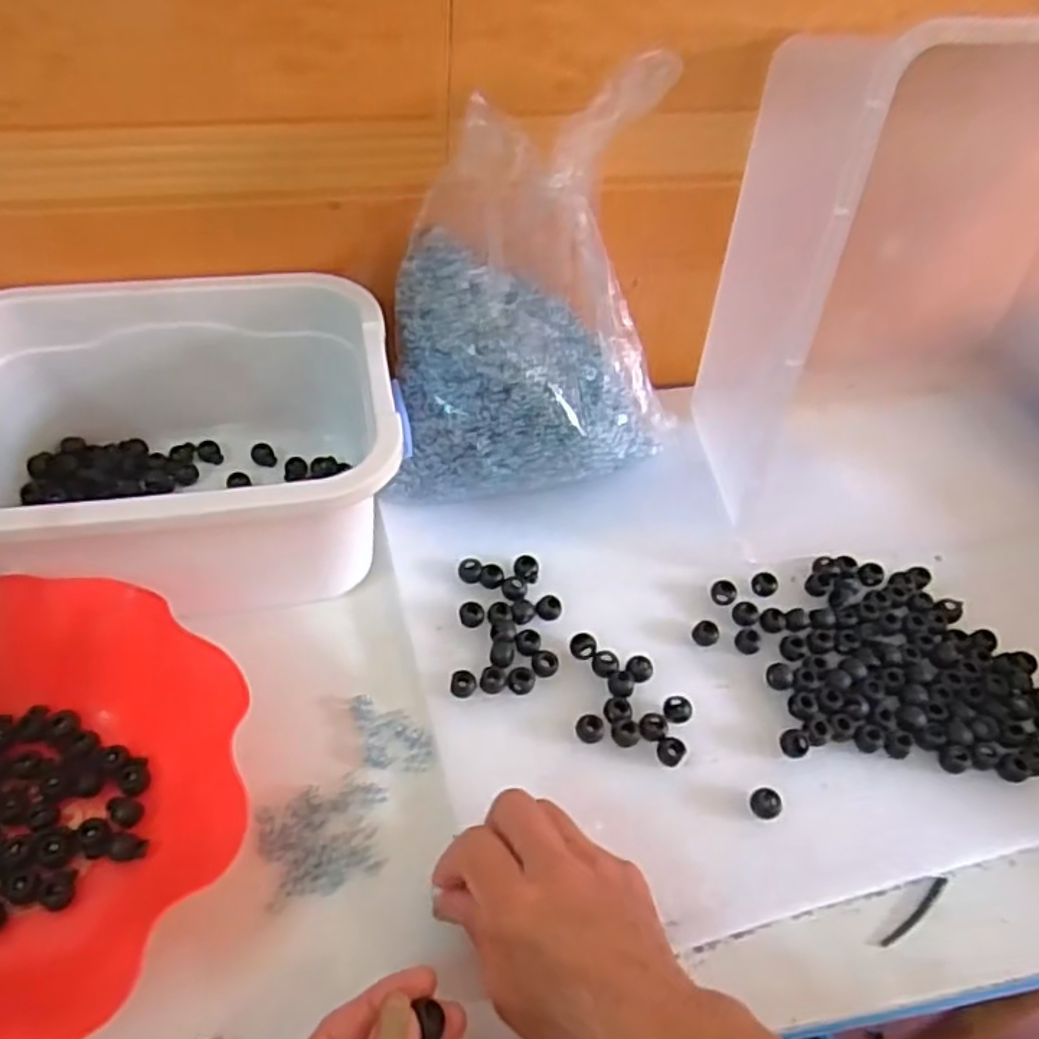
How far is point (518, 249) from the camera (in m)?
0.427
